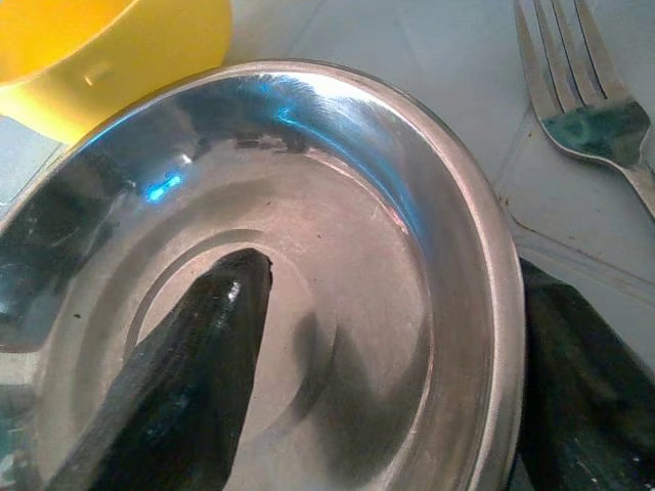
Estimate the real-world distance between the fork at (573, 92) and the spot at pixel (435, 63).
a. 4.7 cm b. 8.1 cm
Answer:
a.
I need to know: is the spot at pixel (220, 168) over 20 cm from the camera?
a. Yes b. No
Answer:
b.
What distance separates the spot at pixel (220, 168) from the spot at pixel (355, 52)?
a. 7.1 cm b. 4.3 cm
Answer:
a.
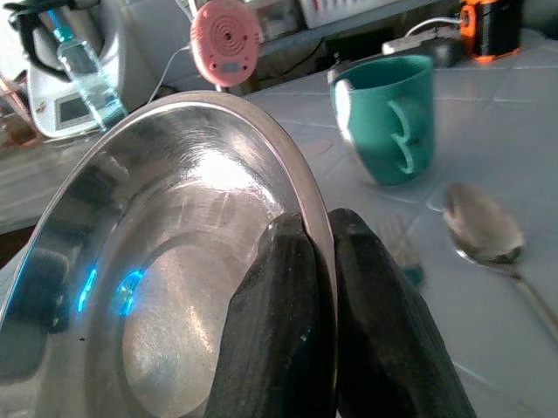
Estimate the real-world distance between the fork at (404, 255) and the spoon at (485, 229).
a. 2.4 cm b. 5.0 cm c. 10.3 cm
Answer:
b.
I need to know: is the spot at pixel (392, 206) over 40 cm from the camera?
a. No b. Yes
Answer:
a.
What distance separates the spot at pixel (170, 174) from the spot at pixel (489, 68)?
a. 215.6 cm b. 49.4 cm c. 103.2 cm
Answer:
b.
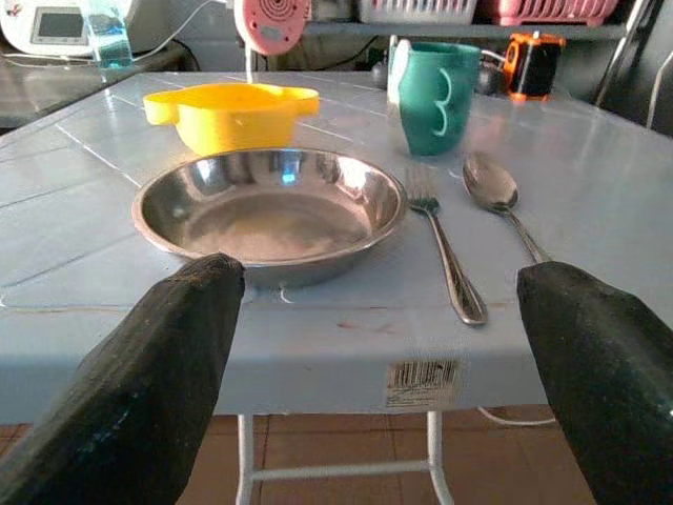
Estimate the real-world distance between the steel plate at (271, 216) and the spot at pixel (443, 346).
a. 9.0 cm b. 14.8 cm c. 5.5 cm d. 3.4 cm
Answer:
b.
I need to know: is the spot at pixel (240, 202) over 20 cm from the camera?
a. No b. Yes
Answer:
b.
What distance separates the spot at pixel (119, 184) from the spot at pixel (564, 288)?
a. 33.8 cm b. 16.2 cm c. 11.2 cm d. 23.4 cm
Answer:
a.
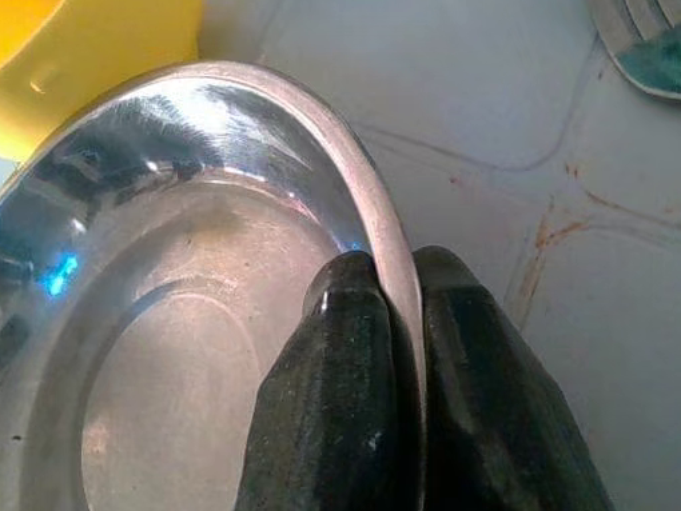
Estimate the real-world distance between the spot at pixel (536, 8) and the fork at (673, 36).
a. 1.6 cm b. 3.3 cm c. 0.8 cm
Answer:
b.
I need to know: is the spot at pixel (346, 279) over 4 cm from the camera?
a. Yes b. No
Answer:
a.
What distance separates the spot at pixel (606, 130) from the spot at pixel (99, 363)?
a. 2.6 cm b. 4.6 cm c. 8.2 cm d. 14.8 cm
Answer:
d.
